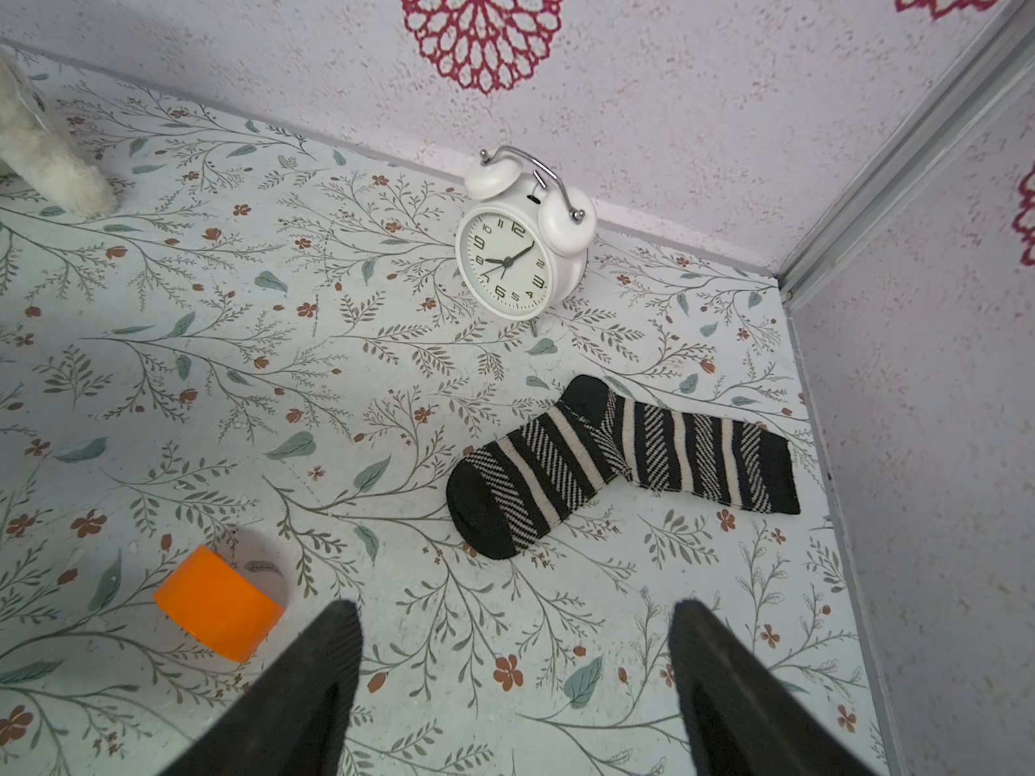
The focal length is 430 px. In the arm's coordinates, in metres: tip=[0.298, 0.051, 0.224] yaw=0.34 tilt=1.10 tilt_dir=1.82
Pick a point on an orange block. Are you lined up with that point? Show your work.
Orange block: pixel (218, 611)
Where the gripper would land, going straight down: (456, 685)
Gap right in the picture: about -0.134 m
Gap up in the picture: about 0.028 m
Picture right, in the arm's axes = (cos(yaw), sin(yaw)) = (cos(0.34), sin(0.34)) = (0.943, 0.333)
Picture up, in the arm's axes = (-sin(yaw), cos(yaw)) = (-0.333, 0.943)
Move = gap right * picture right + gap up * picture up = -0.134 * (0.943, 0.333) + 0.028 * (-0.333, 0.943) = (-0.136, -0.018) m
Goal = tip + move = (0.298, 0.051) + (-0.136, -0.018) = (0.162, 0.033) m
Length of the move = sqrt((-0.136)^2 + (-0.018)^2) = 0.137 m
Lined up (within 0.02 m)? 0.137 >= 0.02, so no
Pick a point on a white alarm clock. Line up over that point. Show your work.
White alarm clock: pixel (520, 255)
Where the gripper would land, going straight down: (456, 685)
Gap right in the picture: about 0.024 m
Gap up in the picture: about 0.285 m
Picture right, in the arm's axes = (cos(yaw), sin(yaw)) = (cos(0.34), sin(0.34)) = (0.943, 0.333)
Picture up, in the arm's axes = (-sin(yaw), cos(yaw)) = (-0.333, 0.943)
Move = gap right * picture right + gap up * picture up = 0.024 * (0.943, 0.333) + 0.285 * (-0.333, 0.943) = (-0.072, 0.277) m
Goal = tip + move = (0.298, 0.051) + (-0.072, 0.277) = (0.226, 0.328) m
Length of the move = sqrt((-0.072)^2 + 0.277^2) = 0.286 m
Already lined up (within 0.02 m)? 0.286 >= 0.02, so no
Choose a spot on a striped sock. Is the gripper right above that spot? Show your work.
Striped sock: pixel (624, 456)
Where the gripper would land, going straight down: (456, 685)
Gap right in the picture: about 0.128 m
Gap up in the picture: about 0.155 m
Picture right, in the arm's axes = (cos(yaw), sin(yaw)) = (cos(0.34), sin(0.34)) = (0.943, 0.333)
Picture up, in the arm's axes = (-sin(yaw), cos(yaw)) = (-0.333, 0.943)
Move = gap right * picture right + gap up * picture up = 0.128 * (0.943, 0.333) + 0.155 * (-0.333, 0.943) = (0.069, 0.189) m
Goal = tip + move = (0.298, 0.051) + (0.069, 0.189) = (0.367, 0.240) m
Length of the move = sqrt(0.069^2 + 0.189^2) = 0.201 m
Lined up (within 0.02 m)? 0.201 >= 0.02, so no
